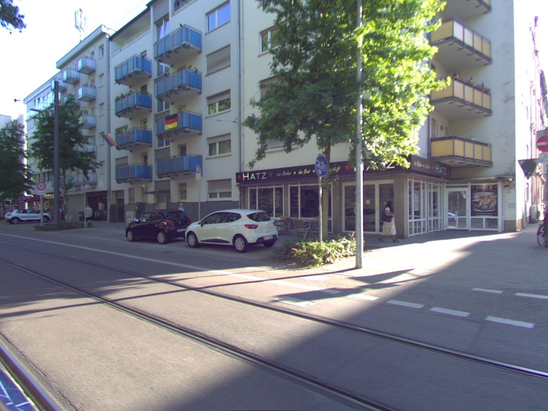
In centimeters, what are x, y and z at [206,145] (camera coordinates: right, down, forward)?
(-458, -392, 2286)

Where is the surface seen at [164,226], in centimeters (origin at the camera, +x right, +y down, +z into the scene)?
(-474, 90, 1467)

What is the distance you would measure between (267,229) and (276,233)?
592 millimetres

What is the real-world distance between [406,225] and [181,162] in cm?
1455

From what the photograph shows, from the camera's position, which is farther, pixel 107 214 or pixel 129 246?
pixel 107 214

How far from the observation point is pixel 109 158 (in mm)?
32166

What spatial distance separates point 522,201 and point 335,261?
640 inches

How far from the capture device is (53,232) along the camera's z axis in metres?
23.9

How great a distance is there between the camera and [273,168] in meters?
19.0

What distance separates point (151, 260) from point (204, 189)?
1259cm

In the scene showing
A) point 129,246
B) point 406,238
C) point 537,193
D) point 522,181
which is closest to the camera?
point 406,238

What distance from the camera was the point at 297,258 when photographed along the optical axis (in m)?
9.89

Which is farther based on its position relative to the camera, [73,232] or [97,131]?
[97,131]

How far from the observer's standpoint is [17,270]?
8.86 metres

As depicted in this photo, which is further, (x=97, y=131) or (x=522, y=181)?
(x=97, y=131)

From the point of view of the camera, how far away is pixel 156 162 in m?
24.3

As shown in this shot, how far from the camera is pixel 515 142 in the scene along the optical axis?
713 inches

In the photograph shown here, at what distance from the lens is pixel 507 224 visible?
18335mm

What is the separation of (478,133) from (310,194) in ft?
34.6

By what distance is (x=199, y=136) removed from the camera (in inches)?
910

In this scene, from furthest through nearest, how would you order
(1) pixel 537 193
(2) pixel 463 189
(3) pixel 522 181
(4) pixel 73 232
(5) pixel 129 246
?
(1) pixel 537 193 → (4) pixel 73 232 → (3) pixel 522 181 → (2) pixel 463 189 → (5) pixel 129 246

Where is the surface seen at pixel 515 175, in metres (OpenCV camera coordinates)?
(12.55, -1.50, 18.08)

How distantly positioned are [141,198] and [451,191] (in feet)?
75.3
